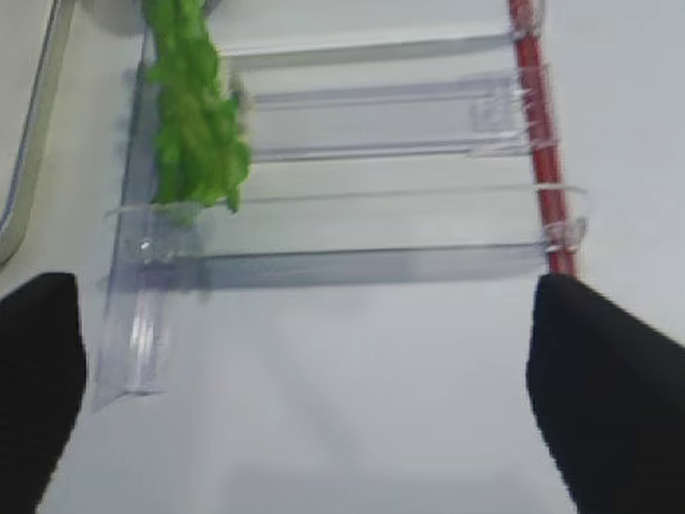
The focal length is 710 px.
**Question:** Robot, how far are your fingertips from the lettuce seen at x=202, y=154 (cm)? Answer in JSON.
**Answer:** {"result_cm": 12.9}

